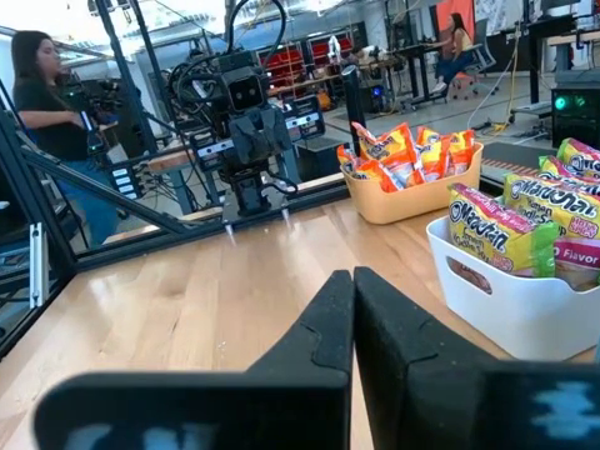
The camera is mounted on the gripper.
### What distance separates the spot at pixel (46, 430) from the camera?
1.5 in

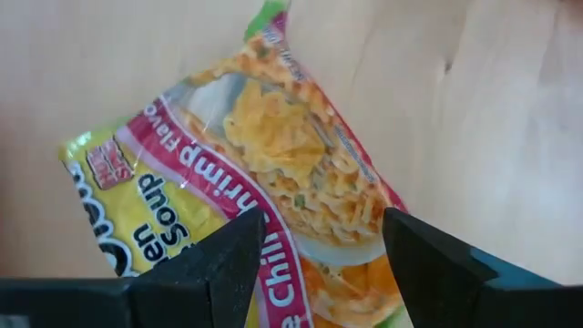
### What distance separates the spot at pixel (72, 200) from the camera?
5.2 in

